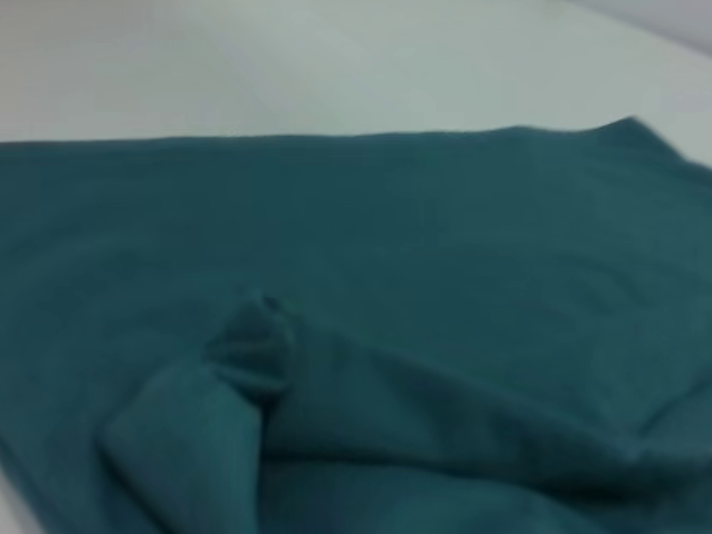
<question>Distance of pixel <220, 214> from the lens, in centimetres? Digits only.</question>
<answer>48.5</answer>
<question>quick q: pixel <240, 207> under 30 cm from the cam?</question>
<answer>nope</answer>
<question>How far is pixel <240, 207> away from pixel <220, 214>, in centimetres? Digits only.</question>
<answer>1.4</answer>
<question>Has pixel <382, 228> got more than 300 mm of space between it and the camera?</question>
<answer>yep</answer>
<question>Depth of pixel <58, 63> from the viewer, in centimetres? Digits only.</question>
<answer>65.0</answer>
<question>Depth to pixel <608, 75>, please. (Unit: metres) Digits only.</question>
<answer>0.923</answer>
